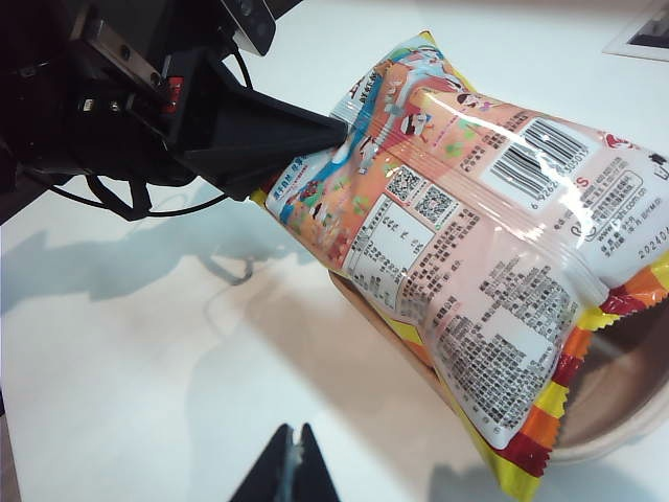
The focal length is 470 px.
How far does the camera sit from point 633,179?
16.9cm
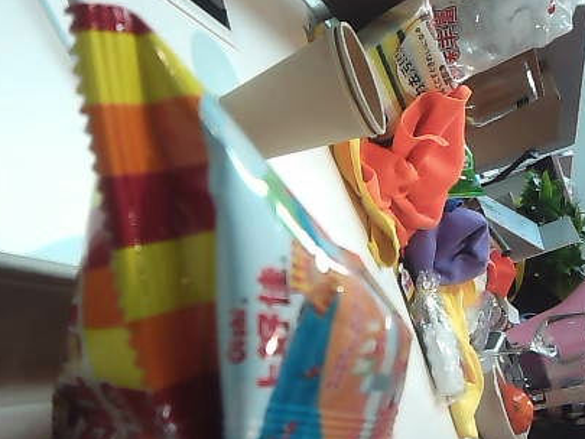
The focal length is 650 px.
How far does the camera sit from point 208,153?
10.3cm
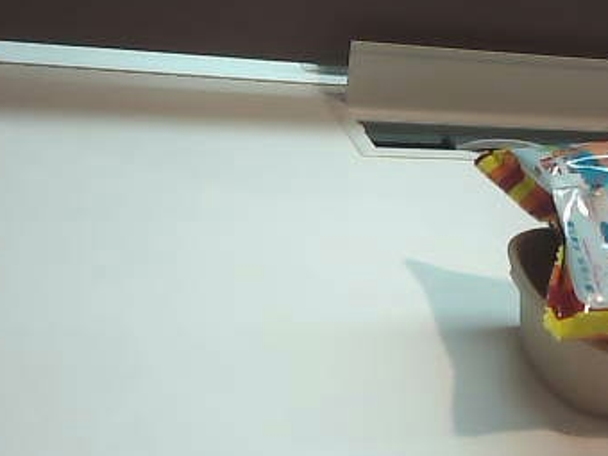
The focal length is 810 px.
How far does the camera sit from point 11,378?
34.9cm
